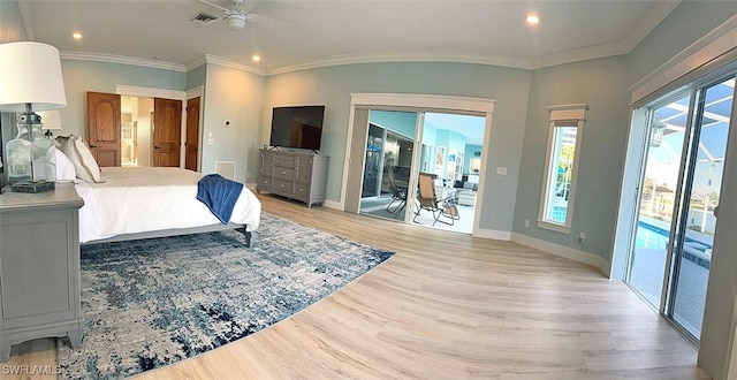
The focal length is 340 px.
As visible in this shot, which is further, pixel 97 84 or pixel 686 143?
pixel 97 84

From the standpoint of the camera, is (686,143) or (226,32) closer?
(686,143)

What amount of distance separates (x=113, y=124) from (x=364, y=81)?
549 cm

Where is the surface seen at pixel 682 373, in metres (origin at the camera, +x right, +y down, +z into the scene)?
(1.84, 1.07, 2.00)

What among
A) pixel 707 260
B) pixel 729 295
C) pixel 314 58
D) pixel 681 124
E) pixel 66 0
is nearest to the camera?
pixel 729 295

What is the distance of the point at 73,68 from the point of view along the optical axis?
272 inches

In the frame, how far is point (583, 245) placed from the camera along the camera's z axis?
14.2 feet

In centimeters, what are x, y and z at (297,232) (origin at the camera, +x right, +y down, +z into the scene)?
(-92, 54, 442)

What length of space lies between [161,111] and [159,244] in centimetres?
539

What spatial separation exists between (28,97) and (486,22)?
13.3 ft

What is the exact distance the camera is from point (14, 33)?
11.3 ft

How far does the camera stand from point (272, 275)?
2.91 metres

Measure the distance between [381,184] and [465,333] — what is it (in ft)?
14.5

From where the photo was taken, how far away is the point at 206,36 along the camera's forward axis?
5.48 meters

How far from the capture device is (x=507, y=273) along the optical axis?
11.9ft

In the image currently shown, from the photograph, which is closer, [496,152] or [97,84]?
[496,152]

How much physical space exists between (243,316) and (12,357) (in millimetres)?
1070

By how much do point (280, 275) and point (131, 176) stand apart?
6.28ft

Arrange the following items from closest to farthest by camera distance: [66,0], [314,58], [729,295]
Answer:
[729,295] < [66,0] < [314,58]

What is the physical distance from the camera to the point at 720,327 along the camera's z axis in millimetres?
1967

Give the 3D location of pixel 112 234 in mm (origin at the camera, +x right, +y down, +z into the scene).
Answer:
(-2059, 356, 2746)

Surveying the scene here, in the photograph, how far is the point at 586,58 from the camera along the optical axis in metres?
4.39

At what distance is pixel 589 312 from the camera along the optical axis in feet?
9.09
